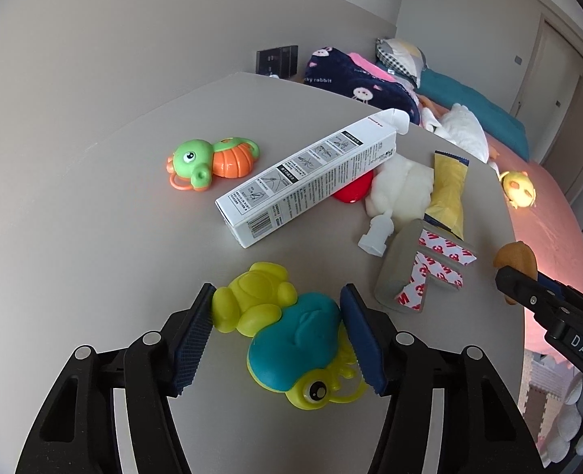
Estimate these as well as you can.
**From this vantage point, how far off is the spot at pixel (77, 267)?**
Approximately 0.130 m.

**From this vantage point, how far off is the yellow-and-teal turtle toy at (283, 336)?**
Approximately 0.094 m.

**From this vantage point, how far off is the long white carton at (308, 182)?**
Approximately 0.148 m.

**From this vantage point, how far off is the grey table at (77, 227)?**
Approximately 0.150 m.

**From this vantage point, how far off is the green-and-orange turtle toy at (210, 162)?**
Approximately 0.177 m.

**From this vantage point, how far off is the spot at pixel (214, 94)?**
Approximately 0.317 m.

